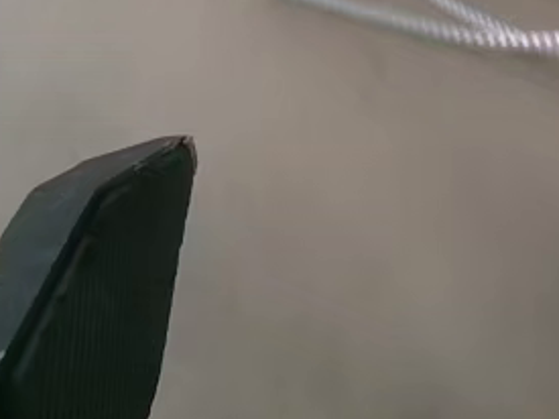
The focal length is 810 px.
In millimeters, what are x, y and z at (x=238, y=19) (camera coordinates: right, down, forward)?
(-8, -37, 154)

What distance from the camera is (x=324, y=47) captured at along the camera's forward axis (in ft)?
0.50

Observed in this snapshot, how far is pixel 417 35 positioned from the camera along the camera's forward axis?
156 mm

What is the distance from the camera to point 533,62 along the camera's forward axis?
0.15 m

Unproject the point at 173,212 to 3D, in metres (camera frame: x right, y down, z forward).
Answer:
(-0.012, 0.000, 0.095)

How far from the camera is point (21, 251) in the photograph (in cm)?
7.3

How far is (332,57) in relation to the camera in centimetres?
15.2

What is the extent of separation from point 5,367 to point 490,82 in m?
0.11

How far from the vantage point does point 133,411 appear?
0.08 m

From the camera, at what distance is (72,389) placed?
0.235 feet

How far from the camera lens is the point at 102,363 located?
76 millimetres

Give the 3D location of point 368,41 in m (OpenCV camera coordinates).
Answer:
(0.018, -0.033, 0.155)

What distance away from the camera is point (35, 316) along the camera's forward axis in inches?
2.64
